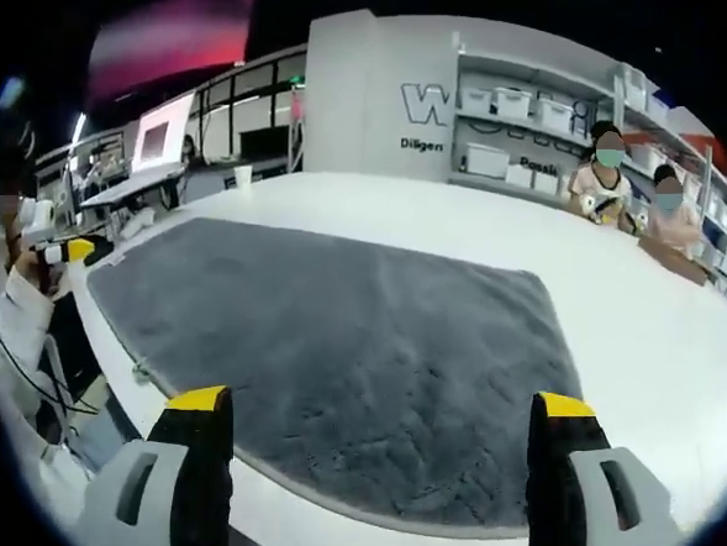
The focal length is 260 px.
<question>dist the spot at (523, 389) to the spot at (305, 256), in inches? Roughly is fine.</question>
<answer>Straight line: 12 in.</answer>
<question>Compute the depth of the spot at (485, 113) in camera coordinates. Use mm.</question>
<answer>Roughly 1657 mm.</answer>
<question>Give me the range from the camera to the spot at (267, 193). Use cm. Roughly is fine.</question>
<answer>About 78 cm from the camera.</answer>
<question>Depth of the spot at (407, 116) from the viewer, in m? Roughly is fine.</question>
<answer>I'd estimate 2.43 m.</answer>
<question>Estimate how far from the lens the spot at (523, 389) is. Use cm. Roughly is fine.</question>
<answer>Estimated at 16 cm.</answer>
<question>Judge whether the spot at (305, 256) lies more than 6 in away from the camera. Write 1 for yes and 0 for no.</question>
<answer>1</answer>
